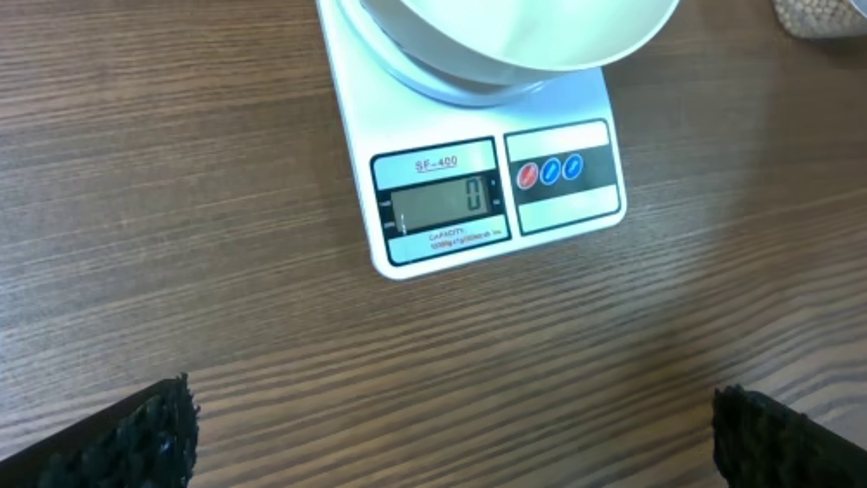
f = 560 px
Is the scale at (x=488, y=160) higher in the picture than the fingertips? Yep
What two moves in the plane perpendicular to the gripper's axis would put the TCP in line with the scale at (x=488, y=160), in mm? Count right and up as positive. 11, -31
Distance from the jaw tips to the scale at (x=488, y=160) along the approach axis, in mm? 206
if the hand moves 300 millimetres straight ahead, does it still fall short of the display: Nope
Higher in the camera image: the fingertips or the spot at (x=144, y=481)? The fingertips
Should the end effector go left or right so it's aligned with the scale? right
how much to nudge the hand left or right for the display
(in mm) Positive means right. -7
